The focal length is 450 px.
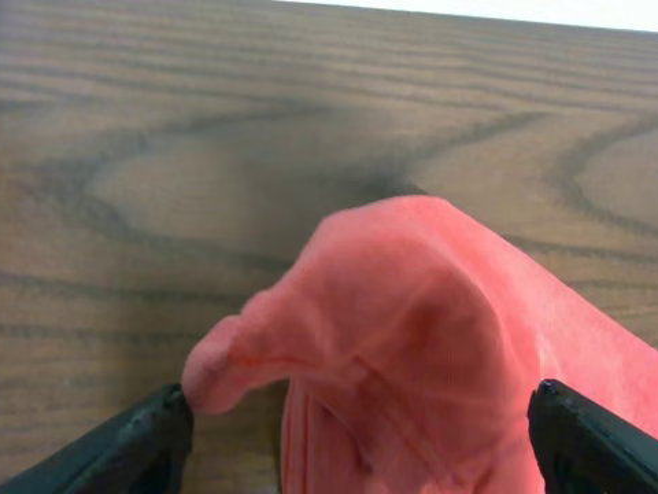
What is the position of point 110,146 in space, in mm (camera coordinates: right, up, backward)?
(-80, 37, -170)

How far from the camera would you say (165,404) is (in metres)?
0.087

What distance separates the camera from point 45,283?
0.148 m

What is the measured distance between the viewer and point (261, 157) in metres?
0.178

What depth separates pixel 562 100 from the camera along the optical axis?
0.712ft

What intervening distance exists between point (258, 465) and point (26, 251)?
0.332 feet

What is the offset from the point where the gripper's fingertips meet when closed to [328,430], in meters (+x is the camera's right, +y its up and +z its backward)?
(-0.006, -0.020, -0.036)

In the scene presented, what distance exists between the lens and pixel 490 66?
21.9 centimetres

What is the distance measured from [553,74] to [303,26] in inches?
5.14

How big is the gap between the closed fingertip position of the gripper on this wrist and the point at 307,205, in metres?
0.093

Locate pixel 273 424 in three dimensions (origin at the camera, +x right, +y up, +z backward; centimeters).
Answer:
(-1.7, -5.6, -14.1)

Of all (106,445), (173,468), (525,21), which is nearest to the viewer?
(106,445)

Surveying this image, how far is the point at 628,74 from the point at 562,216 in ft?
0.372

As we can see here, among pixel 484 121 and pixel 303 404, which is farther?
pixel 484 121

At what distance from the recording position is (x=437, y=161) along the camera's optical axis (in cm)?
19.0

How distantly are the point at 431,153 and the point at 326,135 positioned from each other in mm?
46

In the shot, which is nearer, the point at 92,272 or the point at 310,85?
the point at 92,272

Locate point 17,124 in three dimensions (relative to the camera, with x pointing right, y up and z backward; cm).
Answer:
(-11.2, 4.4, -16.8)

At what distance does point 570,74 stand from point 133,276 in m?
0.230

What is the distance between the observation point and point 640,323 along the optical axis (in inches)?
6.82

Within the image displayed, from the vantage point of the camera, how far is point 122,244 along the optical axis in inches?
6.14

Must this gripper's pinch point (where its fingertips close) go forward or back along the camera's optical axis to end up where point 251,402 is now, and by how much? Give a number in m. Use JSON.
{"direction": "forward", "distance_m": 0.047}

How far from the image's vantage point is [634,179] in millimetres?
204

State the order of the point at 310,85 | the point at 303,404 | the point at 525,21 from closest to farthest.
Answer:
the point at 303,404 < the point at 310,85 < the point at 525,21

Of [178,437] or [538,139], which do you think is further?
[538,139]

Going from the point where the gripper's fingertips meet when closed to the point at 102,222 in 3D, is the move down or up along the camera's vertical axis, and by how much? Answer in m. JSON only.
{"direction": "up", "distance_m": 0.042}

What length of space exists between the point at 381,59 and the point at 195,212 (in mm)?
114
